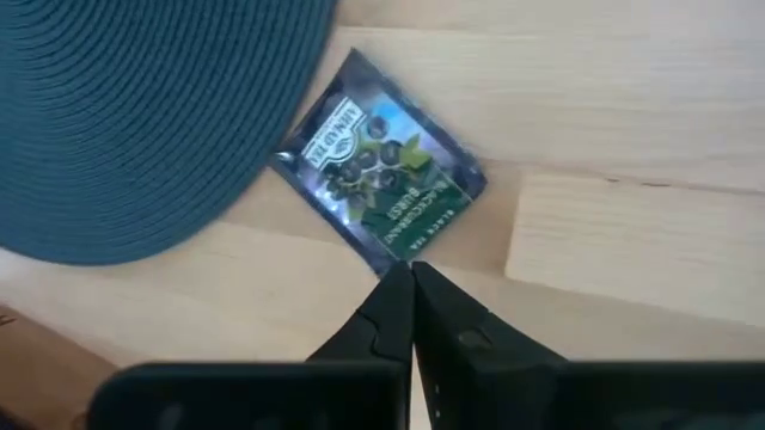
1. How far must the arm move sideways so the gripper is aligned with the dark tea sachet?
Approximately 11 mm left.
2. Is the dark tea sachet still farther away than 100 mm along the line the tool tip is pointing?
no
